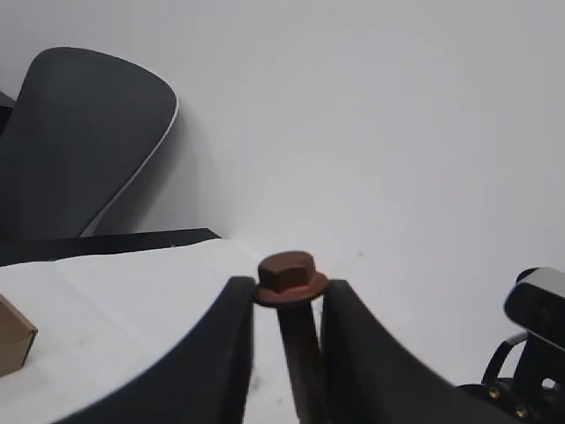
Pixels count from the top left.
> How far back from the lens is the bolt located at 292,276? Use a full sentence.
From the lens, the bolt located at 292,276 is about 4.3 in away.
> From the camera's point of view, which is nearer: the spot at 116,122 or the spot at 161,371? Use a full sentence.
Out of the spot at 116,122 and the spot at 161,371, closest to the camera is the spot at 161,371.
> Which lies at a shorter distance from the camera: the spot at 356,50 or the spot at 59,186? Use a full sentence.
The nearer to the camera, of the spot at 356,50 and the spot at 59,186, is the spot at 356,50.
